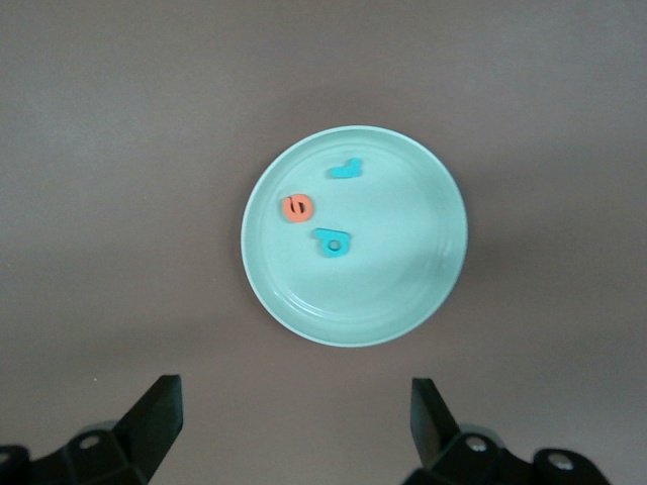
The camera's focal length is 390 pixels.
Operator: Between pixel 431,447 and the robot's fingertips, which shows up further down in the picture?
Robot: Pixel 431,447.
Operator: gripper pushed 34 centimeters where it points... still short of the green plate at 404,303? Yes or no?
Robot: No.
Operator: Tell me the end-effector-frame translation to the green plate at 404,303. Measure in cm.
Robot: Right 8.8 centimeters, down 2.2 centimeters, forward 20.9 centimeters.
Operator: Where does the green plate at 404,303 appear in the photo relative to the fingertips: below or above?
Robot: Above.
